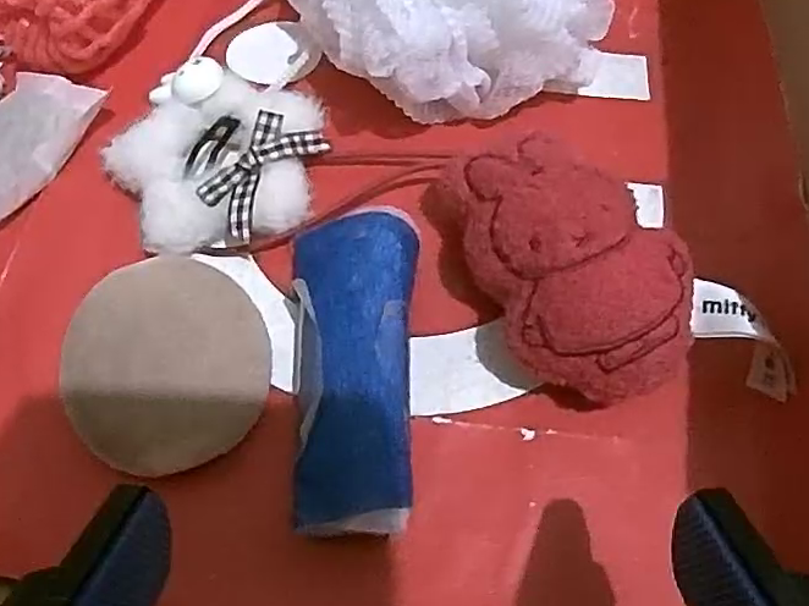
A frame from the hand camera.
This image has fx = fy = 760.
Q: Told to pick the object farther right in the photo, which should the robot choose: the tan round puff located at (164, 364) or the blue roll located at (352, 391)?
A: the blue roll
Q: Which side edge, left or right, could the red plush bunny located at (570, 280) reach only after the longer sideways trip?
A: left
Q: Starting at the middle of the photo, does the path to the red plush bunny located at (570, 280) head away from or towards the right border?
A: towards
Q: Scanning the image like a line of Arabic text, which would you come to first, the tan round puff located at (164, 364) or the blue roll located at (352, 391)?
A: the blue roll
